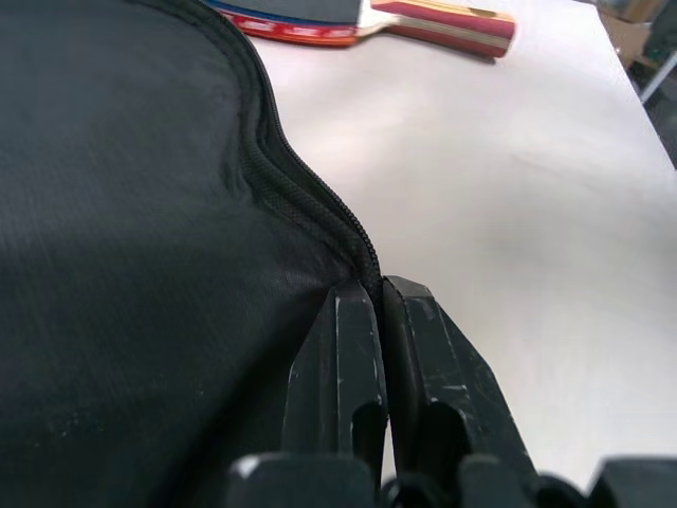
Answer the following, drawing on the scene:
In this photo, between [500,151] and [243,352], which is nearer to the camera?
[243,352]

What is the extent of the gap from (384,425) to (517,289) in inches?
4.85

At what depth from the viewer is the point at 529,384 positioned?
0.455 ft

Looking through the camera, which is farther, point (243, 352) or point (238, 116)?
point (238, 116)

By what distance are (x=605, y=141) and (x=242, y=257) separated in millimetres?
273

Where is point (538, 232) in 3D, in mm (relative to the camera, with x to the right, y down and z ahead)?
(94, -11, 195)

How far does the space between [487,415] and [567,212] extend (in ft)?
0.603

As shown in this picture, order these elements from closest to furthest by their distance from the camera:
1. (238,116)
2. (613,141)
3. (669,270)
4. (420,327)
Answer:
(420,327) → (238,116) → (669,270) → (613,141)

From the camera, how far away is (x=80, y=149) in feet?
0.393

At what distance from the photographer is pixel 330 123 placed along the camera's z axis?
0.729 ft

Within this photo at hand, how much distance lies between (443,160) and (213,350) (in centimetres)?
17.2

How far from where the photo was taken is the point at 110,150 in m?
0.122

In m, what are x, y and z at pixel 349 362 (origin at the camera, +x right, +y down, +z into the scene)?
(0.002, 0.017, 0.065)

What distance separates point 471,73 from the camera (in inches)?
12.30

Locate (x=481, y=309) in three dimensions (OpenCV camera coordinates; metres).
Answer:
(0.054, 0.021, 0.156)

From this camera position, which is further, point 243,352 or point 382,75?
point 382,75

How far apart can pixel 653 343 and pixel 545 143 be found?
14.1cm

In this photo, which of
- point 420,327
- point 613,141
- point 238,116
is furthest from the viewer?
point 613,141

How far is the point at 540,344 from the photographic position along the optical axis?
15.1 centimetres

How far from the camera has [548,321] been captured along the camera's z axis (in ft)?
0.523

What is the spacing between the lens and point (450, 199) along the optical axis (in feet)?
0.650

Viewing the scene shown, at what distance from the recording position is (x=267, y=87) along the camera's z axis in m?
0.147

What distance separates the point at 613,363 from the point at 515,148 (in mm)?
140
